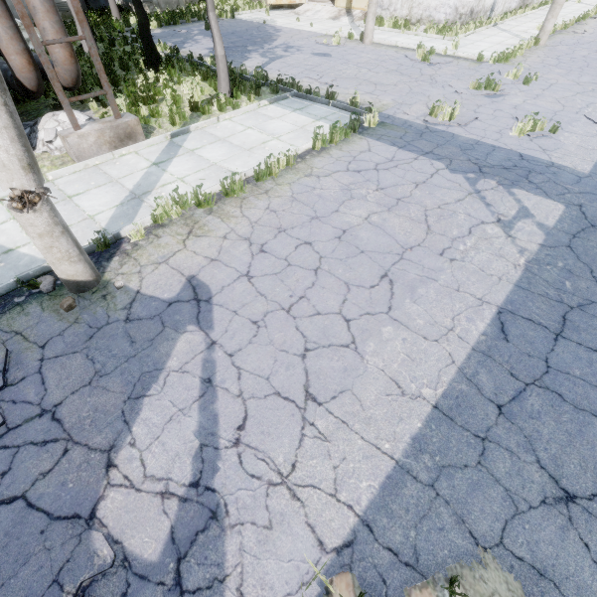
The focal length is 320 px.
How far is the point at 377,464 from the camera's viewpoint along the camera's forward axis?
3.25 metres

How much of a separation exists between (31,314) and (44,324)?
326 millimetres

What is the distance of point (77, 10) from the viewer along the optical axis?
6253 millimetres

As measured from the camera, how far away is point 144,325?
4.34m

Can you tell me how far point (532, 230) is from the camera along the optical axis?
19.3ft

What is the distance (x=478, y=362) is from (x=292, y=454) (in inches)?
101

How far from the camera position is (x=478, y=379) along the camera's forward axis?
3.89 metres

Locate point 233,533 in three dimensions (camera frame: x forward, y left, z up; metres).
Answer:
(2.84, 0.58, -2.11)

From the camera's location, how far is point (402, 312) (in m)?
4.57

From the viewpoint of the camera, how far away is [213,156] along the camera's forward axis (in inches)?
305

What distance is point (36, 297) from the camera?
15.3ft

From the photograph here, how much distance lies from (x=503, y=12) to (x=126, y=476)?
31.5 meters

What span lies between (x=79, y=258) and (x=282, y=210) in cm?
352

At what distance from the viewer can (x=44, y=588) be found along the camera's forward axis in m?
2.54

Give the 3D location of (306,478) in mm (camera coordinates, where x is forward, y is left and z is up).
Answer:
(3150, -76, -1774)

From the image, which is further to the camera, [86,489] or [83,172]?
[83,172]

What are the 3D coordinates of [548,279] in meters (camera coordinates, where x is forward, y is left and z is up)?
(5.05, -3.91, 0.30)

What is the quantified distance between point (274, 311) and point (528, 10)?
32717 millimetres

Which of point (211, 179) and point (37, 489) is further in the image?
point (211, 179)

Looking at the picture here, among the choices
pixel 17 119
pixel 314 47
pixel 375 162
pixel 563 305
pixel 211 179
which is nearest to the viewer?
pixel 17 119

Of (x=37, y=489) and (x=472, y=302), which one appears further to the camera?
(x=472, y=302)

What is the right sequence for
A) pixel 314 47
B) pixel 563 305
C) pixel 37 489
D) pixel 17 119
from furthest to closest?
pixel 314 47 > pixel 563 305 > pixel 17 119 > pixel 37 489

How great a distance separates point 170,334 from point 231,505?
2.23 meters
